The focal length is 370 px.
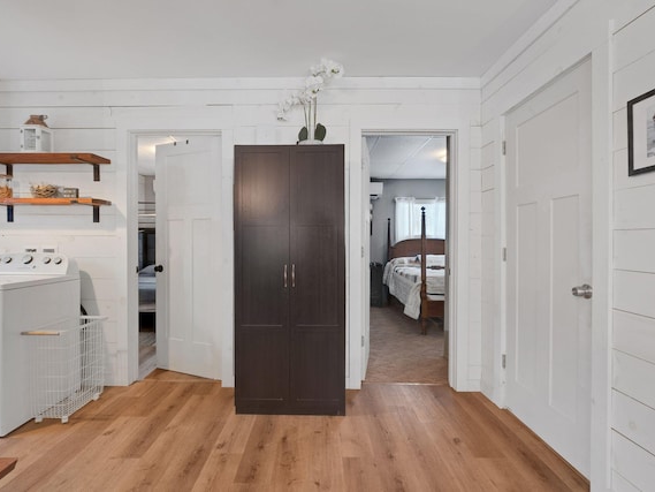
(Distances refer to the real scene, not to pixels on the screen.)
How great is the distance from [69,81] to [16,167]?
0.81 m

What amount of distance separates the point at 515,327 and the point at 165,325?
285cm

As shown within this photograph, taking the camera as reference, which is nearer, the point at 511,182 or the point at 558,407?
the point at 558,407

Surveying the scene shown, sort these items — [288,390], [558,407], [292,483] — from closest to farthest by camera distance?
1. [292,483]
2. [558,407]
3. [288,390]

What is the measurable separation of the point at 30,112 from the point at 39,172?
1.60 feet

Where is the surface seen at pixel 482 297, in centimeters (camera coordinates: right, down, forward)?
(120, 40, 290)

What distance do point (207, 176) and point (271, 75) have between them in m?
0.98

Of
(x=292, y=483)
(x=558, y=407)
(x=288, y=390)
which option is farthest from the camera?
(x=288, y=390)

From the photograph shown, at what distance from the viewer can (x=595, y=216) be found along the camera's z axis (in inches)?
67.1

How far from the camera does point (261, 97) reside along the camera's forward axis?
288cm

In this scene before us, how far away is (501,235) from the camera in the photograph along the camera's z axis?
103 inches

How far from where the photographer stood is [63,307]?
257 centimetres

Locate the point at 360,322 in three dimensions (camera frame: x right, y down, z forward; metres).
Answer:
(0.26, 0.60, 2.92)

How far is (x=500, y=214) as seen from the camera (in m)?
2.62

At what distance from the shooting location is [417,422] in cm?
239

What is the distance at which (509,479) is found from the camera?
1826mm

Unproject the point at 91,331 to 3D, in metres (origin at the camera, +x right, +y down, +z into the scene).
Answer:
(-1.85, 0.67, 2.82)

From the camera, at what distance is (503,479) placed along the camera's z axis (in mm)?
1825

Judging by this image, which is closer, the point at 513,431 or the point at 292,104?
the point at 513,431

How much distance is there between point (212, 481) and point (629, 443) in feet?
5.99

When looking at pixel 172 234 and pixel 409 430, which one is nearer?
pixel 409 430

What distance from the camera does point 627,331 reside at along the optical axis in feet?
5.11

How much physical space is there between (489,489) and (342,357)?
40.7 inches
